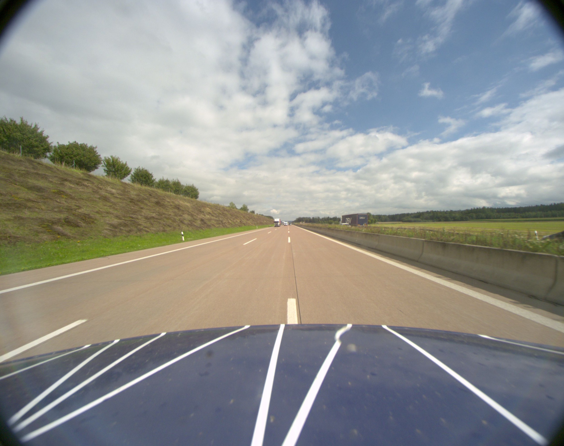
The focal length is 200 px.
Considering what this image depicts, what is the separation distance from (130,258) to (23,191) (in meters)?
13.7

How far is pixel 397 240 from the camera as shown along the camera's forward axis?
874 cm

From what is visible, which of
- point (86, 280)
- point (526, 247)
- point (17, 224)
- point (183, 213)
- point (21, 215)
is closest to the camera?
point (526, 247)

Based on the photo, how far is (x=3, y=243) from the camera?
10.8 meters

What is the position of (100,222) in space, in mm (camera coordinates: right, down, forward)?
(-16707, -223, 18126)

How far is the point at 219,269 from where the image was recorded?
7.58 m

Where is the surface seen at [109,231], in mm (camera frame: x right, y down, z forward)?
(-15560, 573, 17727)

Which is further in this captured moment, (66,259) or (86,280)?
(66,259)

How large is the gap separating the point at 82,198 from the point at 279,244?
21373mm

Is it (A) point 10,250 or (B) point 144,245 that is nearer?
(A) point 10,250

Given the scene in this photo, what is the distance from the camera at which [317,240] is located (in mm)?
17897

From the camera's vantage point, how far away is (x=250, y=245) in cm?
1553

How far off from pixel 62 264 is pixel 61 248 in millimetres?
5425

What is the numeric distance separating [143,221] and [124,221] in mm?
3123

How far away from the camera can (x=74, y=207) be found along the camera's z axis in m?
17.8

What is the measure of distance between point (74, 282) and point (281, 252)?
8332 millimetres

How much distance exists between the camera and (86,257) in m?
12.3

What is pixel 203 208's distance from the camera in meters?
53.4

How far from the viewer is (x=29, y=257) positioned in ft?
35.6

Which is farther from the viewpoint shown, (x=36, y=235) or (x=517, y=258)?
(x=36, y=235)

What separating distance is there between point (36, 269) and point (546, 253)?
52.4 feet

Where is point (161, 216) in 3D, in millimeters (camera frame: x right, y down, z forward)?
(-17794, -1322, 29077)

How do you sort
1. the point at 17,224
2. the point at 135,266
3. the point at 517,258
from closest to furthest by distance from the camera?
1. the point at 517,258
2. the point at 135,266
3. the point at 17,224
